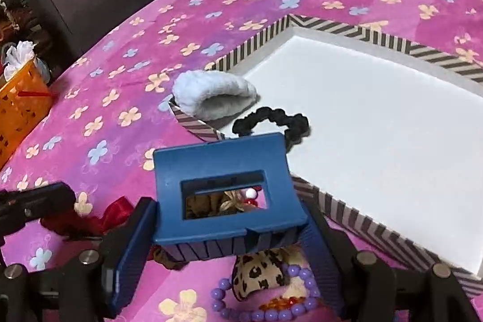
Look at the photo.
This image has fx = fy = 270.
When pixel columns are numbered from the left, which object has the smaller column index, the white fluffy scrunchie at pixel (x=208, y=96) or the black scrunchie at pixel (x=297, y=124)?
the white fluffy scrunchie
Slicing the image top to bottom at a point between the white fluffy scrunchie at pixel (x=208, y=96) and the black scrunchie at pixel (x=297, y=124), would the white fluffy scrunchie at pixel (x=208, y=96) be in the left or right half?
left
For a narrow frame that holds only half the photo, left or right, which half should go in so the part of the striped tray at pixel (x=404, y=249) is included?
right
After mirroring the image left-to-right, is the striped tray at pixel (x=404, y=249) on the left or right side?
left
